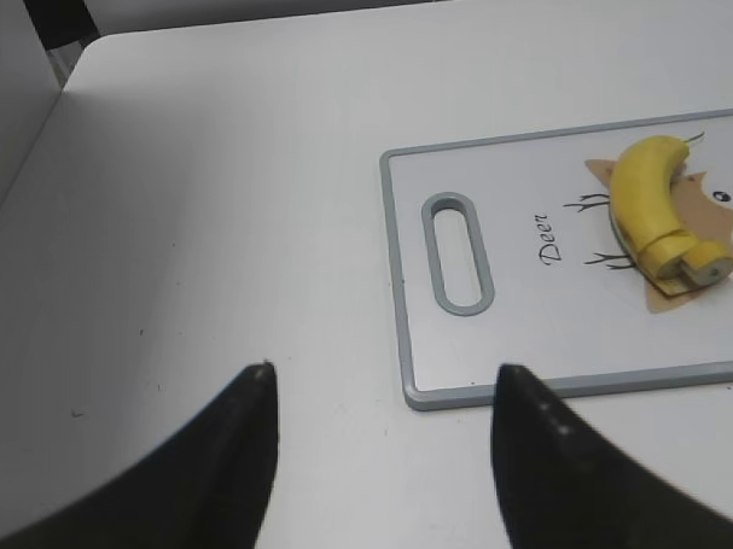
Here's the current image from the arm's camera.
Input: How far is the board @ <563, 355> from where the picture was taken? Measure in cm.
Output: That's 36.1 cm.
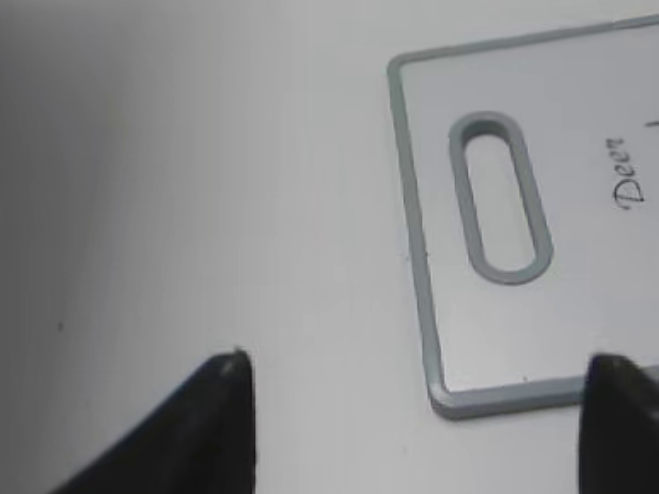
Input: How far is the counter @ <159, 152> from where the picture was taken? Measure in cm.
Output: That's 46.8 cm.
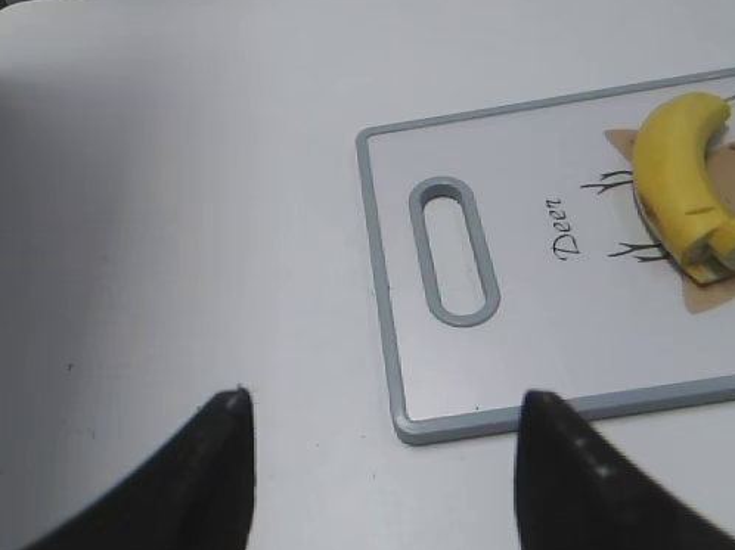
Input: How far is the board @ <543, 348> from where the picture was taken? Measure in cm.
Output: That's 37.1 cm.
